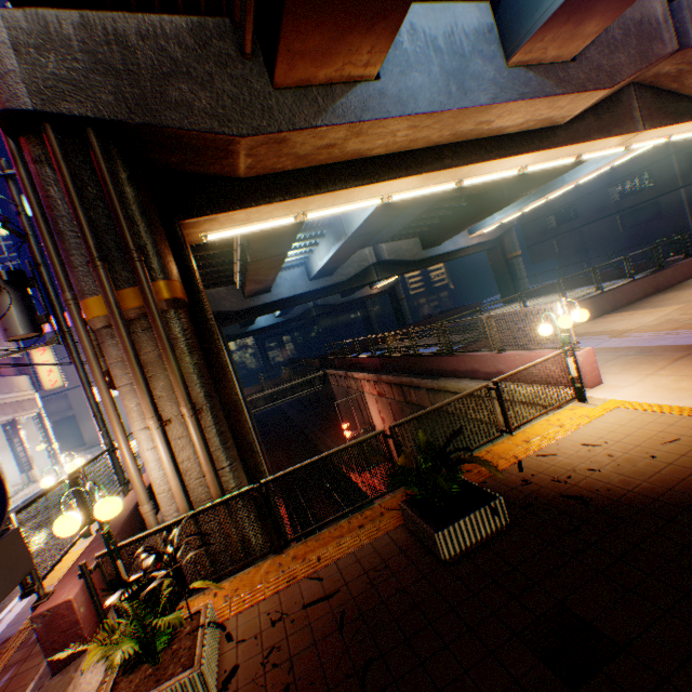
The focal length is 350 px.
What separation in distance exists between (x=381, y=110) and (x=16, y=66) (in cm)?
577

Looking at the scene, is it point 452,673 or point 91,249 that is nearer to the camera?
point 452,673

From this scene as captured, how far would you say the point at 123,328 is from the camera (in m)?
5.54

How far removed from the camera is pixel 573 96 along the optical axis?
8.50m

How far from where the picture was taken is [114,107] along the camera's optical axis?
5375 mm

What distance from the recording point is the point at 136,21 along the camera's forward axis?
18.1 ft

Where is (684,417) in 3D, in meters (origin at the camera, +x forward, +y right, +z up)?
(5.78, 5.66, -1.20)

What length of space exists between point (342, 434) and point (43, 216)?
28.5 m

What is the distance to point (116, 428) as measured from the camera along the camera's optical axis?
6.13 m

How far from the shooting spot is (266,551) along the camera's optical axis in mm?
5785

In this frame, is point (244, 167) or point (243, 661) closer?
point (243, 661)

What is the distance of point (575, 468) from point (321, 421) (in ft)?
115

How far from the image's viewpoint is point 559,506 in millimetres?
4672

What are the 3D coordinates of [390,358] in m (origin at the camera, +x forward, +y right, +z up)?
(17.81, 2.31, -0.64)

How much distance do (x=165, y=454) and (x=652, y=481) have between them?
23.2 feet

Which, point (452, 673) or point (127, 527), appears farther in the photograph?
point (127, 527)

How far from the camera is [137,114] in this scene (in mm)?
5473

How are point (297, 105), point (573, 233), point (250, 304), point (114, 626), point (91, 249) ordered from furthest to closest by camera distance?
point (573, 233) > point (250, 304) > point (297, 105) > point (91, 249) > point (114, 626)

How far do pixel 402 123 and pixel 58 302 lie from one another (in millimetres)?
9442

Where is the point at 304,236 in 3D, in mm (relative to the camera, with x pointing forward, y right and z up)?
(21500, -2587, 6820)

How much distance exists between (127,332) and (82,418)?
3660 centimetres

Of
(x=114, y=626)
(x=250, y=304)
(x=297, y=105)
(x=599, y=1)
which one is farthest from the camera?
(x=250, y=304)

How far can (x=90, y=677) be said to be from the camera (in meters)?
4.27
